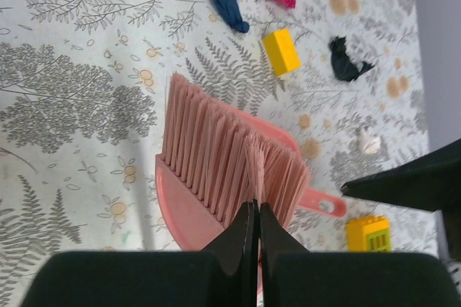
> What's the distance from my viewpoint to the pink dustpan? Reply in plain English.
I'd estimate 16.4cm.
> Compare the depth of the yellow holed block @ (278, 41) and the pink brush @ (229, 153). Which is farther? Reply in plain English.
The yellow holed block is deeper.
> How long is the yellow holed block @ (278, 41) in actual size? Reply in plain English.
Estimated 5.0cm.
